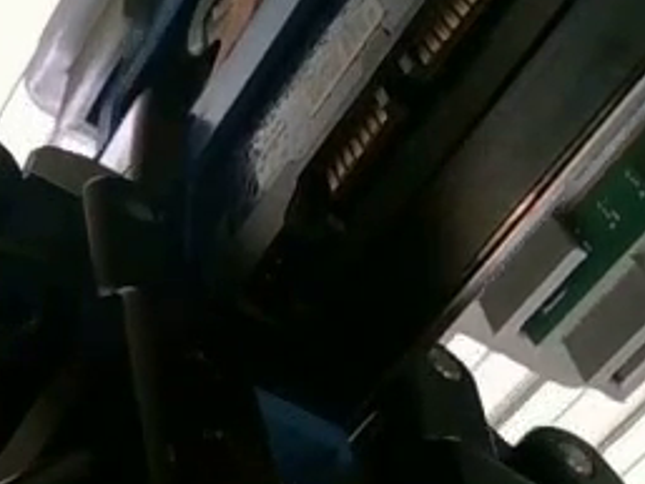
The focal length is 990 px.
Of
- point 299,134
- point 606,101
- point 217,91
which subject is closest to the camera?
point 606,101

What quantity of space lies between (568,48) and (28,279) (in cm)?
5.9

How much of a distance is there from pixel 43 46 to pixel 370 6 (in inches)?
6.43

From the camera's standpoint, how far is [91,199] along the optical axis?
10.8 centimetres

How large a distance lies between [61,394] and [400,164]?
0.144 ft

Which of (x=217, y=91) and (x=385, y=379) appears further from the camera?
(x=217, y=91)

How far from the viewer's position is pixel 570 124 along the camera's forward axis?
0.101 m

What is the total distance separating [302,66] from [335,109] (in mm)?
16

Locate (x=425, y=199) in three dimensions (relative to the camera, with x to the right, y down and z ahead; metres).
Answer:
(0.011, -0.005, 0.108)

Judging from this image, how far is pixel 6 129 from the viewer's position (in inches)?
10.74

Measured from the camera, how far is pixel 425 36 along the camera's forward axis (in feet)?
0.356

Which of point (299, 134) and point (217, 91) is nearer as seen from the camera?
point (299, 134)

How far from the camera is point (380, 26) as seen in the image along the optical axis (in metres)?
0.114

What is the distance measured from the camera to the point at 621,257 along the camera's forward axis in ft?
0.920

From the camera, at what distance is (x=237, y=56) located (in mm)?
147

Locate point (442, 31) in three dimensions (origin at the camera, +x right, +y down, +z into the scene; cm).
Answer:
(1.2, -2.2, 10.7)

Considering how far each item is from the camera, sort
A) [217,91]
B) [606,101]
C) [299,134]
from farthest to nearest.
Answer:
[217,91], [299,134], [606,101]

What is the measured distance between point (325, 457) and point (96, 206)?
0.038 metres

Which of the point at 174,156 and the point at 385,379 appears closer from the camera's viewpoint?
the point at 385,379

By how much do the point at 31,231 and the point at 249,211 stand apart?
2.9 cm

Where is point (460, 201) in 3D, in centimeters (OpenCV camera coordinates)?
(1.4, -0.4, 10.7)

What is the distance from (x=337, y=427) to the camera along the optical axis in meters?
0.115

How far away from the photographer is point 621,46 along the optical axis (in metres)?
0.098
